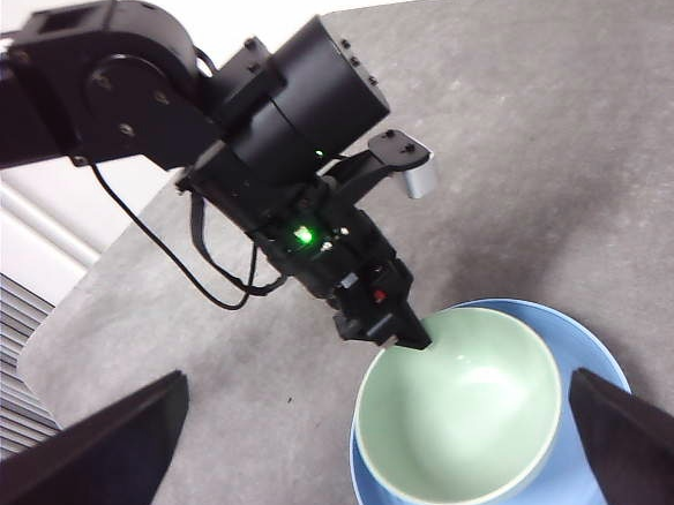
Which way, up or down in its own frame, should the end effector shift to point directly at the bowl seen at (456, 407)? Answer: down
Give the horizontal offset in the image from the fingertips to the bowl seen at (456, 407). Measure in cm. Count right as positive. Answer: 5.5
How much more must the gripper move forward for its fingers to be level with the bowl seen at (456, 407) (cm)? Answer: 20.3
